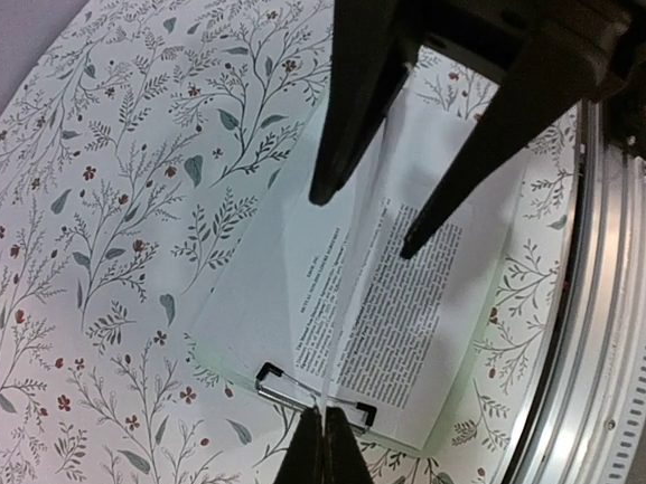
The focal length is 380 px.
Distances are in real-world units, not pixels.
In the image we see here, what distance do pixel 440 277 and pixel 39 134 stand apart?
1.565ft

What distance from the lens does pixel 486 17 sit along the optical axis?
0.09 m

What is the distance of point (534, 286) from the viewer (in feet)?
1.00

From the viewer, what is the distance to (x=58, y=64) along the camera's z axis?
15.64 inches

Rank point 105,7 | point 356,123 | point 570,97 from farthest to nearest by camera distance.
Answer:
point 105,7 > point 356,123 > point 570,97

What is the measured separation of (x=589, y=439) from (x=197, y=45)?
587 millimetres

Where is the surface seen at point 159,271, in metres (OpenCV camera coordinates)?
(-0.145, 0.027, 0.318)

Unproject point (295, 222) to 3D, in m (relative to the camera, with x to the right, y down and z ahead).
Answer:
(-0.024, -0.016, 0.325)

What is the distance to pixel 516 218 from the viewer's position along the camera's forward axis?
0.32 metres

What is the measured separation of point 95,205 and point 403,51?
340 mm

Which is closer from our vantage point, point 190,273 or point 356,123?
point 356,123

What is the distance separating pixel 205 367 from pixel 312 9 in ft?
1.33

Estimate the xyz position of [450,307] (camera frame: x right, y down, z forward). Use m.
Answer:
(0.105, 0.055, 0.300)

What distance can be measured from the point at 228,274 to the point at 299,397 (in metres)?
0.12

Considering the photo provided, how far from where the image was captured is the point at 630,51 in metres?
0.07

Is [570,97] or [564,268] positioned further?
[564,268]

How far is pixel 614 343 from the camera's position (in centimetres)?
28.5

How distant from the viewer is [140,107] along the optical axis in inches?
14.45

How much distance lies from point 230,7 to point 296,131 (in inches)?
8.55

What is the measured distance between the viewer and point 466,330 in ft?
0.96

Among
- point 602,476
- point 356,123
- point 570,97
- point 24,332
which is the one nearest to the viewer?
point 570,97

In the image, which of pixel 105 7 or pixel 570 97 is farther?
pixel 105 7

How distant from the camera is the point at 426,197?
32.8 centimetres
